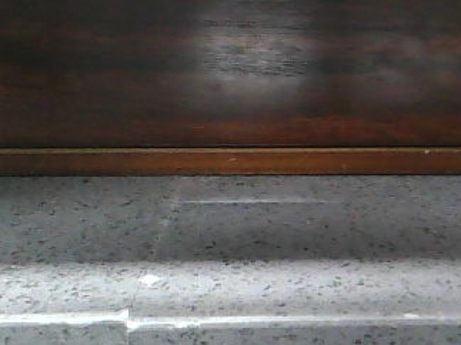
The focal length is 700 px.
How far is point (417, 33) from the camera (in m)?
0.321
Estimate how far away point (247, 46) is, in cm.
32.4
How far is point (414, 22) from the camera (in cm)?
31.9
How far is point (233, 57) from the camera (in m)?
0.325
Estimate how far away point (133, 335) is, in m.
0.238
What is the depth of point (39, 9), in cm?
31.7
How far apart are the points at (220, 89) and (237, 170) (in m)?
0.041
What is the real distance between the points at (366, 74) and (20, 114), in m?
0.165
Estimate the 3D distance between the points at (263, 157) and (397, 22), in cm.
9.1
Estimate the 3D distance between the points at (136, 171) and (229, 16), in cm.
8.8
